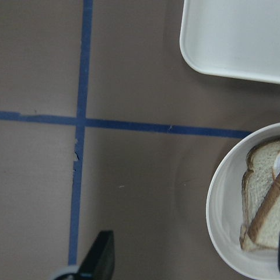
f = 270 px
Can you confirm the jaws are lined up with the plate located at [221, 215] to within 4 centimeters?
No.
How much farther forward along the gripper's axis is the plate located at [221, 215] than the fingertips? Give it in cm. Just the number.
16.6
